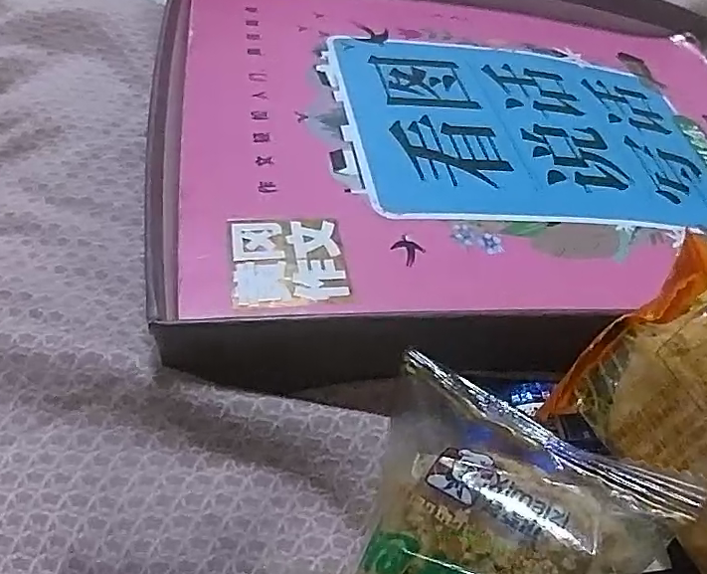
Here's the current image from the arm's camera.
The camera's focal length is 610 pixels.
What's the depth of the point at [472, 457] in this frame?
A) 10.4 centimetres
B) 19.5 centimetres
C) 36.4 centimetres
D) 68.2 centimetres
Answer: A)
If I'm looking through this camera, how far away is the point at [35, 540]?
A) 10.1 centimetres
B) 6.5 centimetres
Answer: A)
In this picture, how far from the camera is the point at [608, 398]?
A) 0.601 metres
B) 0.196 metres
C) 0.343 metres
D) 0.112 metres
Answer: D)
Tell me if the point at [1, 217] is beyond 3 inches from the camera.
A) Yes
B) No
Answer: A)
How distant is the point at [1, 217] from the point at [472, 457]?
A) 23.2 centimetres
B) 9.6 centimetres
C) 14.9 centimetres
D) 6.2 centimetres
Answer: C)
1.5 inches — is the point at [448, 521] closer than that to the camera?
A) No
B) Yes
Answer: A)
